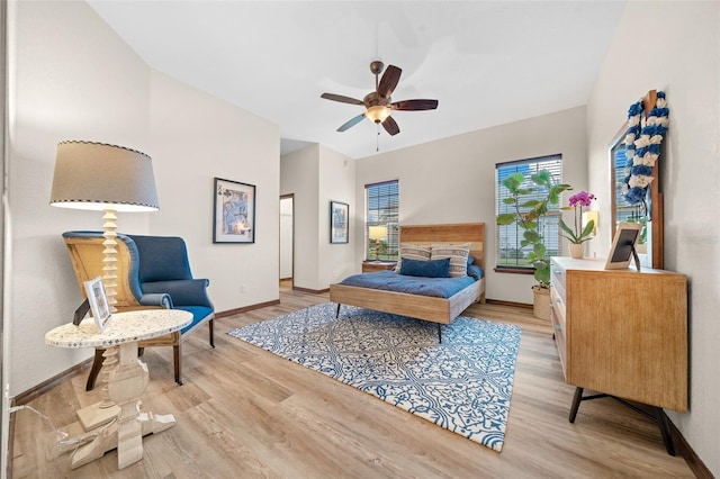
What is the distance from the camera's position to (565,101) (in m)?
3.45

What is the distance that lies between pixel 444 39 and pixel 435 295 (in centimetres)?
240

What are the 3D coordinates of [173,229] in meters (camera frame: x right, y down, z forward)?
(-2.15, -0.11, 3.01)

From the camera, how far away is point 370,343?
8.67ft

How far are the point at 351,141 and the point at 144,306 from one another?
397 cm

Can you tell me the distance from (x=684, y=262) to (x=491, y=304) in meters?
3.06

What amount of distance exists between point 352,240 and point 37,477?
16.4 ft

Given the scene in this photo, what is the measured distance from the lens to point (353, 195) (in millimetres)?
5930

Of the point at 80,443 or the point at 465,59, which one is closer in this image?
the point at 80,443

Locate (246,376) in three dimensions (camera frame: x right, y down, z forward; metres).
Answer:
(-0.88, 1.07, 2.04)

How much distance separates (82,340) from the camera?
1.12 m

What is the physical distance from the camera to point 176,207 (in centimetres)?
303

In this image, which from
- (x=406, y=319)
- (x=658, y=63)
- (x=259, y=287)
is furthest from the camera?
(x=259, y=287)

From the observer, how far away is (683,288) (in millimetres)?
1256

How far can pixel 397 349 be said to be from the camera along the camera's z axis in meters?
2.52

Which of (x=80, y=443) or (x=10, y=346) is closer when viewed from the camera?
(x=80, y=443)

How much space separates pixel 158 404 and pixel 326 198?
4.05m

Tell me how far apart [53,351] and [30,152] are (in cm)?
141

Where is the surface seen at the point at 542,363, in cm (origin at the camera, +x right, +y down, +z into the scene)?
(156, 106, 222)

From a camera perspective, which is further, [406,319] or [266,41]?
[406,319]

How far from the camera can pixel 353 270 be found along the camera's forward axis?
594 cm

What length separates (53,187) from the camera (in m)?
1.32

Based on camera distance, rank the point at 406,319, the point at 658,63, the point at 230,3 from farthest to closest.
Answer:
the point at 406,319
the point at 230,3
the point at 658,63
